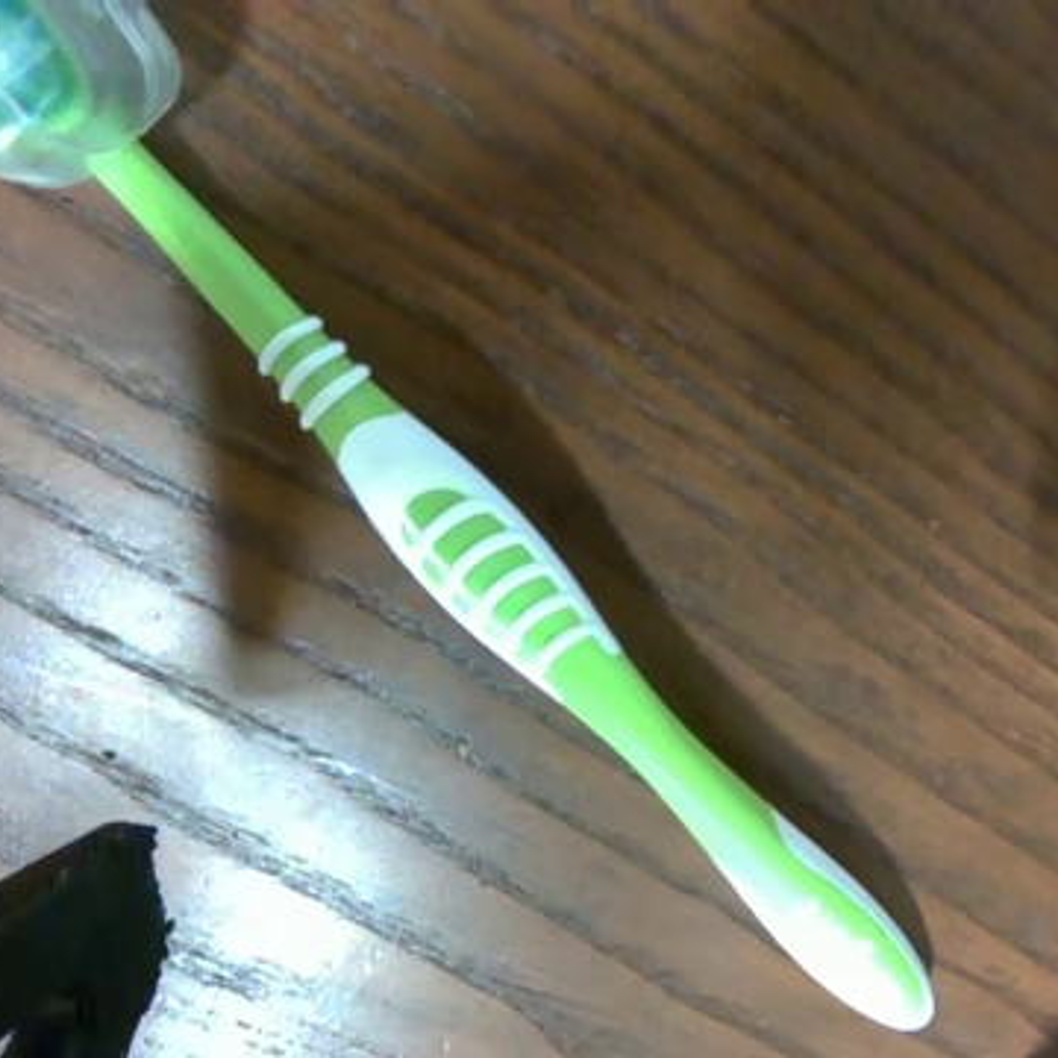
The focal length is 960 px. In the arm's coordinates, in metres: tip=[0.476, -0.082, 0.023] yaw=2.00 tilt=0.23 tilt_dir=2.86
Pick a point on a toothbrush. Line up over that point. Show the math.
Toothbrush: at (39, 77)
Going straight down, the gripper lands at: (556, 721)
Gap right in the picture ~ -0.050 m
Gap up in the picture ~ 0.075 m
Picture right, in the arm's axes = (cos(yaw), sin(yaw)) = (cos(2.00), sin(2.00)) = (-0.416, 0.909)
Picture up, in the arm's axes = (-sin(yaw), cos(yaw)) = (-0.909, -0.416)
Move = gap right * picture right + gap up * picture up = -0.050 * (-0.416, 0.909) + 0.075 * (-0.909, -0.416) = (-0.047, -0.077) m
Goal = tip + move = (0.476, -0.082) + (-0.047, -0.077) = (0.429, -0.159) m
Length of the move = sqrt((-0.047)**2 + (-0.077)**2) = 0.090 m
Lined up before the move (within 0.02 m)? 0.090 >= 0.02, so no
